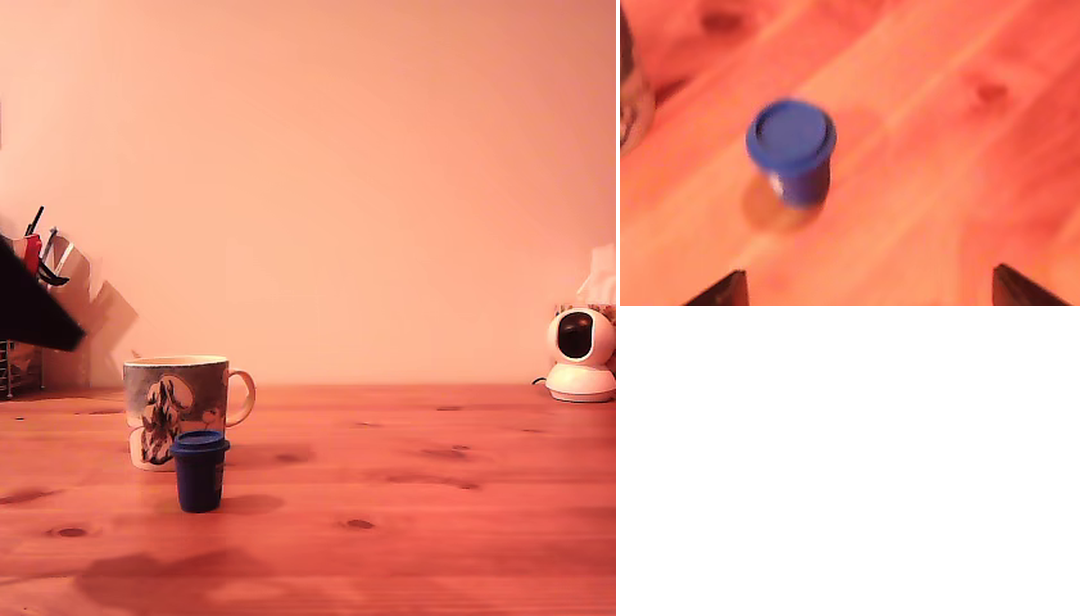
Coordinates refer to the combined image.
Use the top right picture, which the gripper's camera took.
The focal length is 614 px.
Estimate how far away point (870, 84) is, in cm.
30.7
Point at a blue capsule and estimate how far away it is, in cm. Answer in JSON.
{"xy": [791, 149], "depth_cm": 23.8}
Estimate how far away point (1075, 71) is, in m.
0.301
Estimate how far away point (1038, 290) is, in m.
0.113
